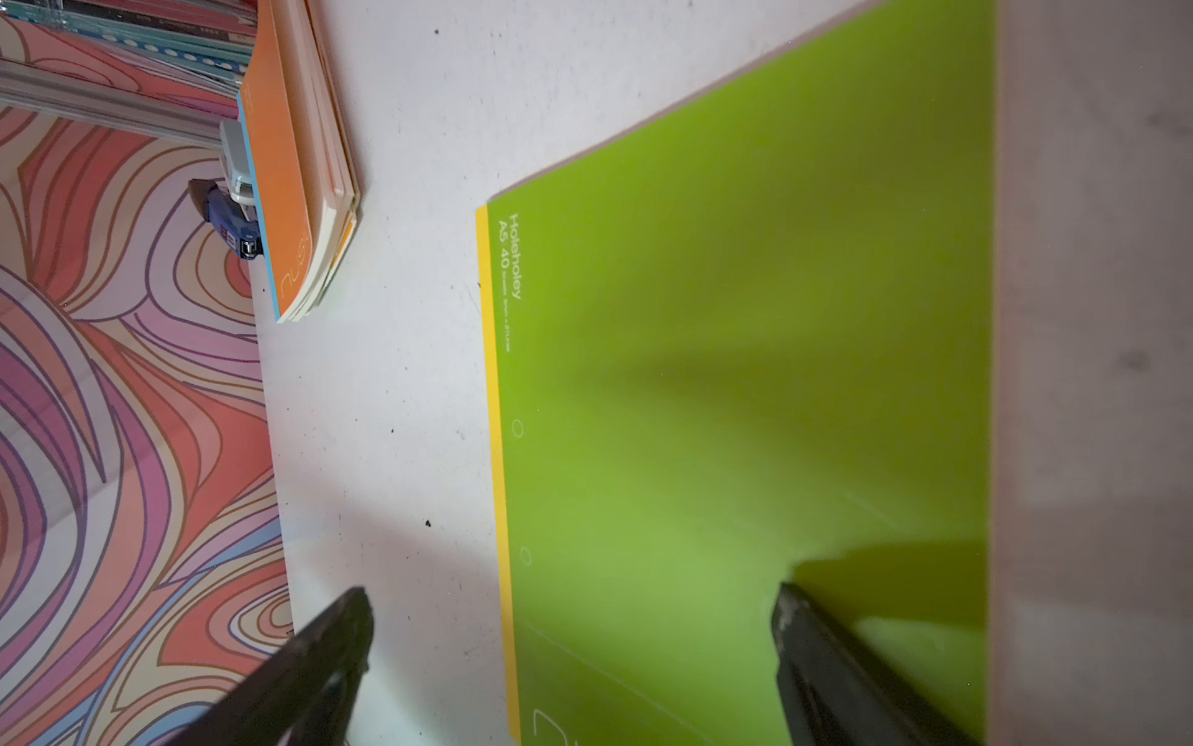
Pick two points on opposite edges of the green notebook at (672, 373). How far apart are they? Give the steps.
Actual size ≈ 15.2 cm
Edge pixels: (489, 373), (990, 373)
Size in the image = 990 - 489 = 501 px
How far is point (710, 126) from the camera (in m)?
0.103
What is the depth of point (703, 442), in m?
0.113
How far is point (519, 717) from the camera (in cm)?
19.1
